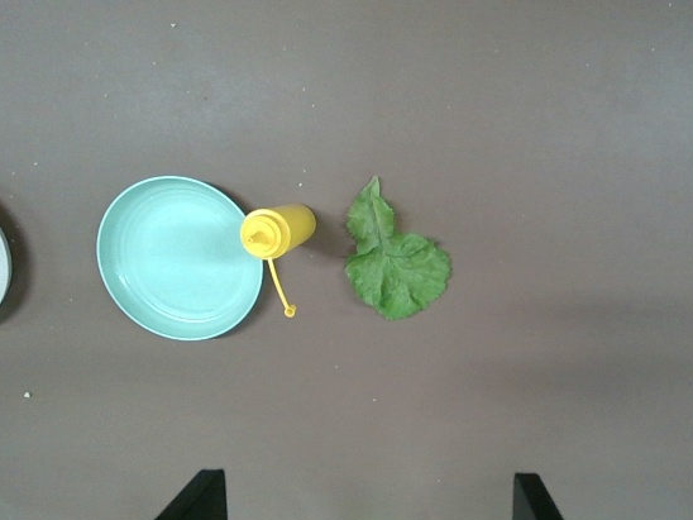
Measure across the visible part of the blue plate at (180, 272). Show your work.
Physical size ≈ 19.7 cm
Opposite edges: (148, 180), (207, 338)
Size in pixels = √((207 - 148)² + (338 - 180)²) = 169 px
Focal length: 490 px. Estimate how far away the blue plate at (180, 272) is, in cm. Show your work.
Depth = focal length · physical size / size in pixels = 490 · 19.7 / 169 = 57.1 cm
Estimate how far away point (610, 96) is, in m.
0.552
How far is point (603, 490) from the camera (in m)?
0.686
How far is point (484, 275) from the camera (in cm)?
60.8
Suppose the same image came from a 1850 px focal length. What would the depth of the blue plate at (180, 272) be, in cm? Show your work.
Depth = focal length · physical size / size in pixels = 1850 · 19.7 / 169 = 215.7 cm
